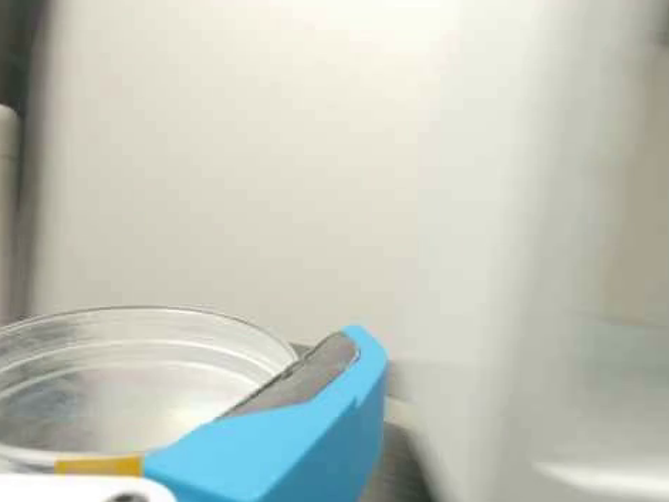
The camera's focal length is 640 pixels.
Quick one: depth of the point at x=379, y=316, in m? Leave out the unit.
1.026
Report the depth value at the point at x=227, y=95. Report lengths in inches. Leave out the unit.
42.0
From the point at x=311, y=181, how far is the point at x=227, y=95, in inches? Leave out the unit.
7.9
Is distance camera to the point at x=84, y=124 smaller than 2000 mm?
Yes
